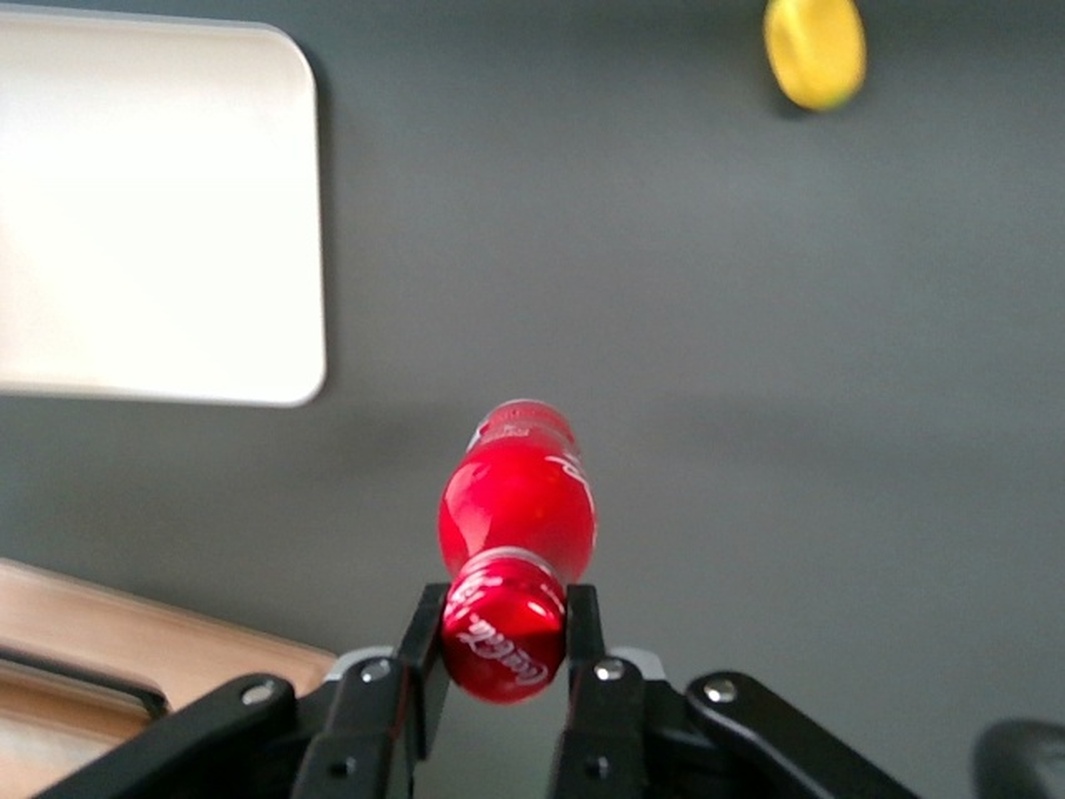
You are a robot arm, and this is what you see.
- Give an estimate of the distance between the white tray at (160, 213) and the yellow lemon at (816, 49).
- 474 mm.
